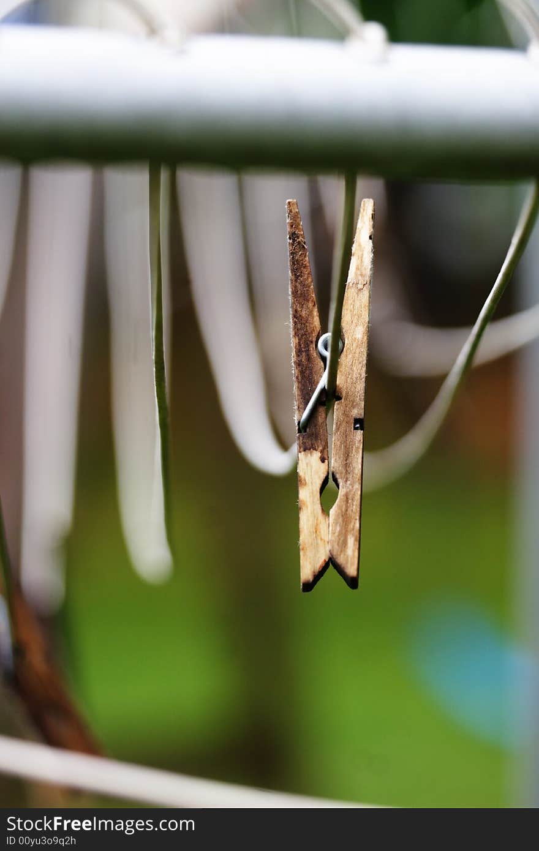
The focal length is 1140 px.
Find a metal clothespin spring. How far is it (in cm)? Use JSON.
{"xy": [321, 382], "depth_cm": 21.2}
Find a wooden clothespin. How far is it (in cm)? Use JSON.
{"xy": [347, 407], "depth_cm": 21.4}
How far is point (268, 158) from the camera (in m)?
0.180
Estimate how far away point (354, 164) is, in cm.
18.2
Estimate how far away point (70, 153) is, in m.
0.177
